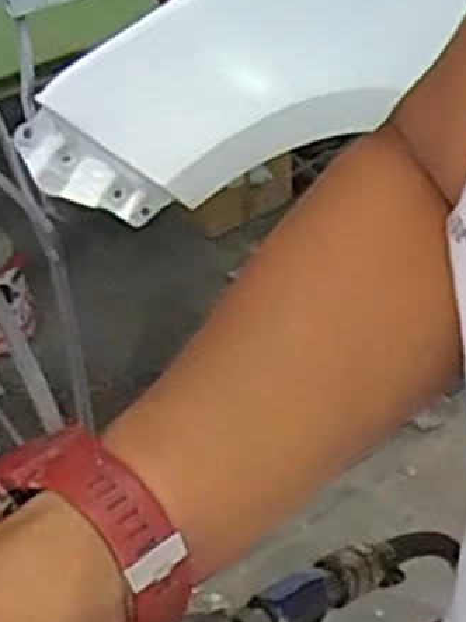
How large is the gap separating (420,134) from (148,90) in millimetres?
756

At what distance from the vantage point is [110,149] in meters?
1.13

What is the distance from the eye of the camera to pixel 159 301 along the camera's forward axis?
7.623ft

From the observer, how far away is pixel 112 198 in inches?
43.53

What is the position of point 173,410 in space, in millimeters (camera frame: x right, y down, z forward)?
(-19, 33, 342)

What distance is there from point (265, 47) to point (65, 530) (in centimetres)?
98.0

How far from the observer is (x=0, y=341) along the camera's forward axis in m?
2.00

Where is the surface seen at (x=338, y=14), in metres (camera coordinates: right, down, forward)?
(0.130, -0.363, 1.256)

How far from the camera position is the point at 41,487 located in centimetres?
32.7

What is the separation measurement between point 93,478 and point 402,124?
19.1cm

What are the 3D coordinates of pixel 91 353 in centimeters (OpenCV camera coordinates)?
(-29.6, 8.8, 219.5)

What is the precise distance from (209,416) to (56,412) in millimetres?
1777

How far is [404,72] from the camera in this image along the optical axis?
1351 mm

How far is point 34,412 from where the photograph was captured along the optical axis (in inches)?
79.69

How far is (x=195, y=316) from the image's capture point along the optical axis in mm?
2410

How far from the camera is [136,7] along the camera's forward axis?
1106 millimetres

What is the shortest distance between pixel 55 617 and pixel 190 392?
3.49 inches
